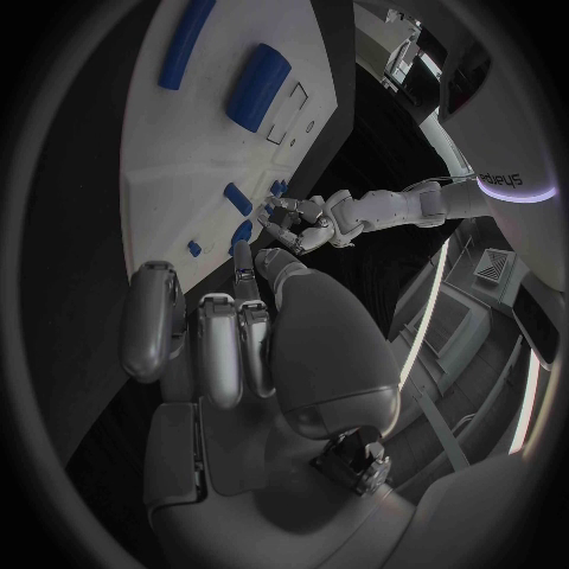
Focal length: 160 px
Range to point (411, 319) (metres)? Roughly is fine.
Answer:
2.49 m, roughly.
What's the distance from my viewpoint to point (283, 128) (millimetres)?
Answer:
168 mm or so.
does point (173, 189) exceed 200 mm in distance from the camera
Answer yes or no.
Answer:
No.
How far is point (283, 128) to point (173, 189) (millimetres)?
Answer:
Roughly 147 mm.
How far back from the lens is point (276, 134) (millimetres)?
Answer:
Roughly 164 mm from the viewpoint.
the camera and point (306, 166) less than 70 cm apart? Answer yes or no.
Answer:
Yes.
